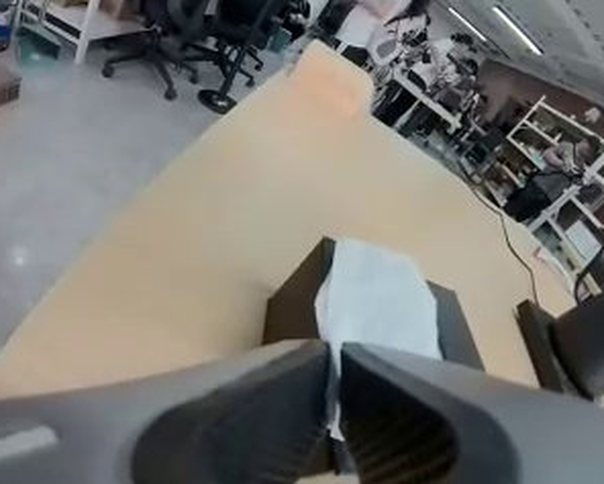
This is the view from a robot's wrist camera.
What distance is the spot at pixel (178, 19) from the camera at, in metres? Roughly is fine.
Close to 1.26 metres.

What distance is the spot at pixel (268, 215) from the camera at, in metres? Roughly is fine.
Close to 0.27 metres.

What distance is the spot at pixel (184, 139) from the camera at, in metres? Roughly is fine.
Close to 1.49 metres.

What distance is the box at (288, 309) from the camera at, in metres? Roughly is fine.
Close to 0.17 metres.

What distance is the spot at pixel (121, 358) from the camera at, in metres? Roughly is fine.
Close to 0.14 metres.

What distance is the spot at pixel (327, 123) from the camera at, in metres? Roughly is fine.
Close to 0.52 metres.

